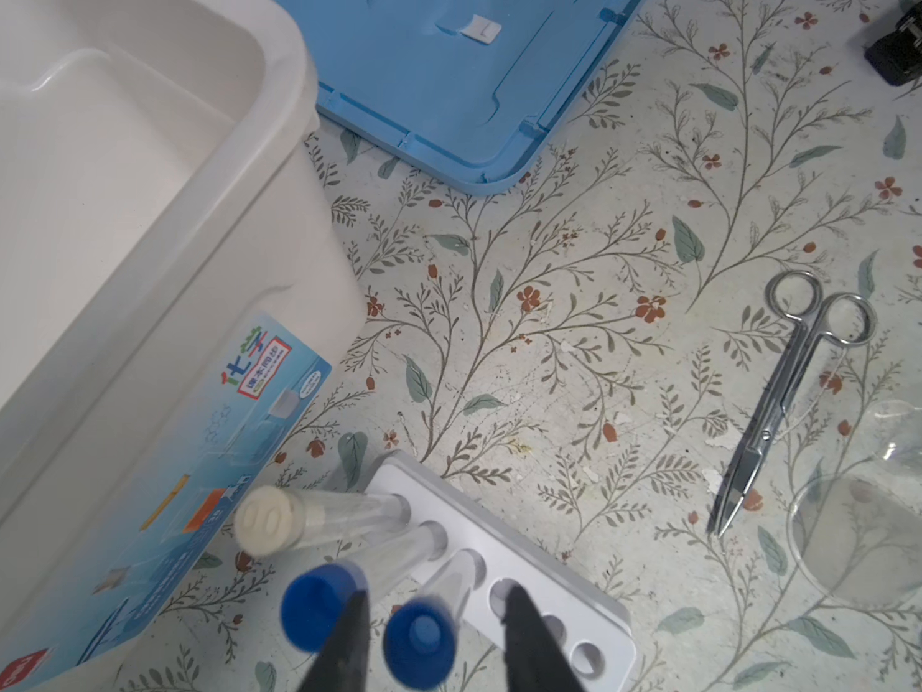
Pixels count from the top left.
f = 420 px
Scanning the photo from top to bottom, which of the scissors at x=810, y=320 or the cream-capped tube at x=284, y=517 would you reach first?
The scissors.
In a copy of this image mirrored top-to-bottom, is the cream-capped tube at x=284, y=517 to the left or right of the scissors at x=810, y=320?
Left.
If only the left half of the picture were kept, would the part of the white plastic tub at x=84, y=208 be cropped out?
No.
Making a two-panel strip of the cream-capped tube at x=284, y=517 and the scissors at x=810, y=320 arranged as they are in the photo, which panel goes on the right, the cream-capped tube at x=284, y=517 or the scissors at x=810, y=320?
The scissors.
